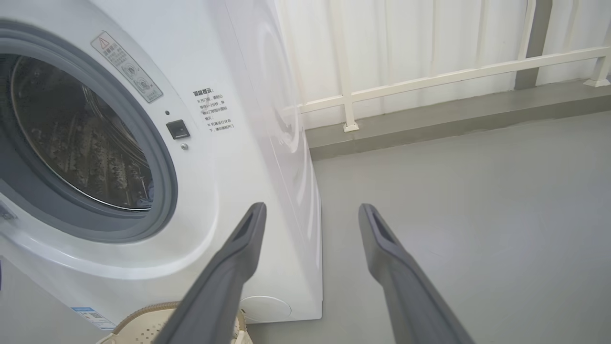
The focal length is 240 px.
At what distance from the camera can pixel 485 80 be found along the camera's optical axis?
37.10 inches

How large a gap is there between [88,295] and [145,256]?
0.197m

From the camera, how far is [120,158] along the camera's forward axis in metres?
0.589

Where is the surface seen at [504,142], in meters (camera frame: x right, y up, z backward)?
(0.692, 0.098, -0.789)

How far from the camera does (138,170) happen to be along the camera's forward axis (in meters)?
0.589

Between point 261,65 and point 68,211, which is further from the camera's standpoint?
point 68,211

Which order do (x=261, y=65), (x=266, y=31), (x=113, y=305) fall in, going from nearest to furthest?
(x=261, y=65) < (x=266, y=31) < (x=113, y=305)

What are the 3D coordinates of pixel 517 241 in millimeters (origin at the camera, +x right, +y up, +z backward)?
(474, -159, -501)

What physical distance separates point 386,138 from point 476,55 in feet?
1.495

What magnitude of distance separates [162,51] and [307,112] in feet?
2.557

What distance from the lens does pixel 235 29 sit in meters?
0.230

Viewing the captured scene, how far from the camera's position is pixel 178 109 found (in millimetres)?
258

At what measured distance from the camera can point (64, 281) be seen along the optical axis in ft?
1.390

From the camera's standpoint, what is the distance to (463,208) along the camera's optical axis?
61.1 cm

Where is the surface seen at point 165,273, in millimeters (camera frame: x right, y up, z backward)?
(-240, -177, -394)

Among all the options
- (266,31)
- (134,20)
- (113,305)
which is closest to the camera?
(134,20)

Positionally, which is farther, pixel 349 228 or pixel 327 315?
pixel 349 228

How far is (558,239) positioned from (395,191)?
0.377 metres

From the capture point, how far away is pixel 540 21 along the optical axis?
30.72 inches

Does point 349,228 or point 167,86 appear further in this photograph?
point 349,228

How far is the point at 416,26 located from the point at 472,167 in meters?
0.527

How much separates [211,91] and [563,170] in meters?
0.919

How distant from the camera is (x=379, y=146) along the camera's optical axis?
0.948 meters
